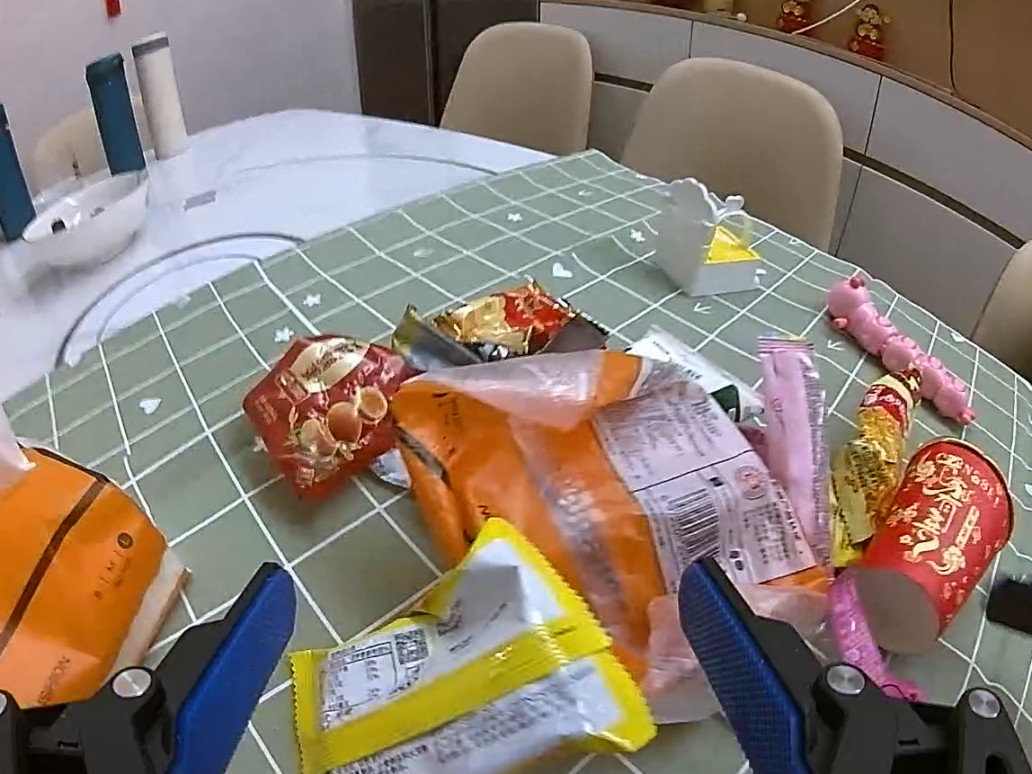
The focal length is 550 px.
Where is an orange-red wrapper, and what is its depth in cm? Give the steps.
Location: (317, 411)
Edges: (267, 451), (396, 354)
Size in pixels = sqrt((396 - 267)**2 + (451 - 354)**2) = 161 px
True size ~ 7.7 cm
Depth = focal length * true size / size in pixels = 550 * 7.7 / 161 = 26.3 cm
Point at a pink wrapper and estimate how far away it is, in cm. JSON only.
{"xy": [796, 456], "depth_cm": 20.1}
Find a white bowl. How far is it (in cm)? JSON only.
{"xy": [93, 225], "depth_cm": 41.2}
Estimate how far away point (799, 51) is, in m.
0.76
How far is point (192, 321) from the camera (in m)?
0.36
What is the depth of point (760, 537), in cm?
18.5
